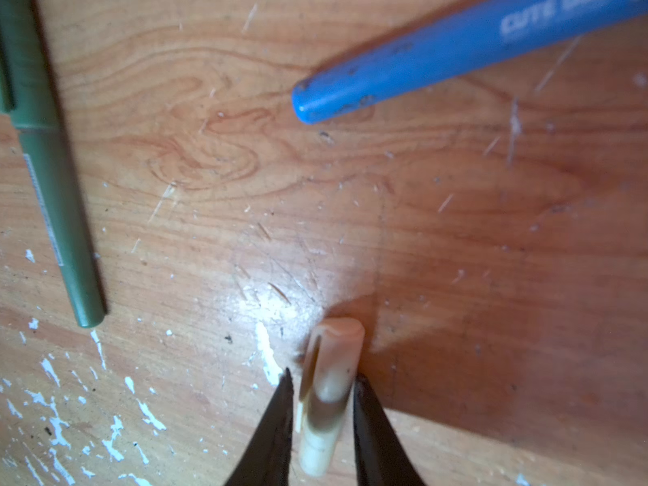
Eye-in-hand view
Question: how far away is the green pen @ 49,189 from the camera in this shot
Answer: 10.6 centimetres

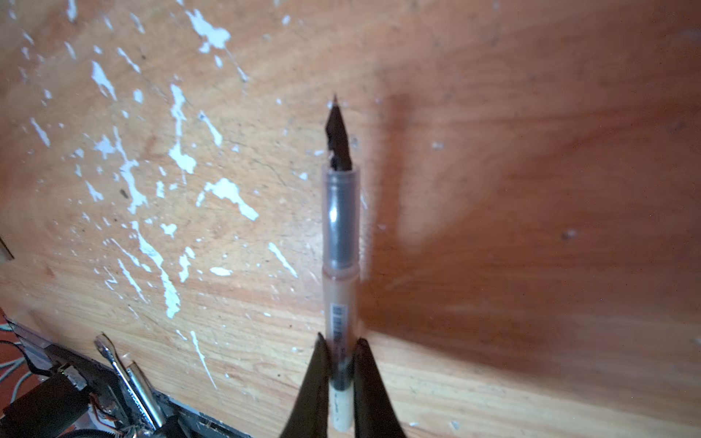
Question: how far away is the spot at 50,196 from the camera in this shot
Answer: 19.7 centimetres

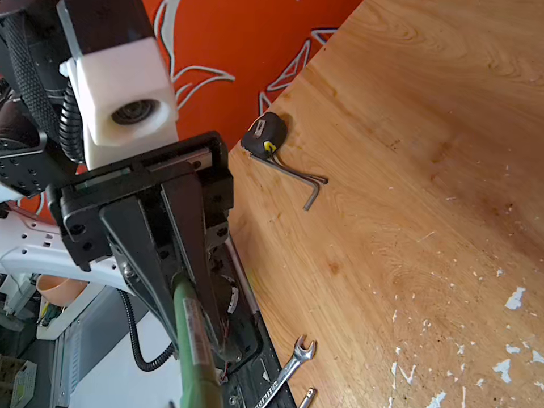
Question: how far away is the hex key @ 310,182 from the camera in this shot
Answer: 56.7 centimetres

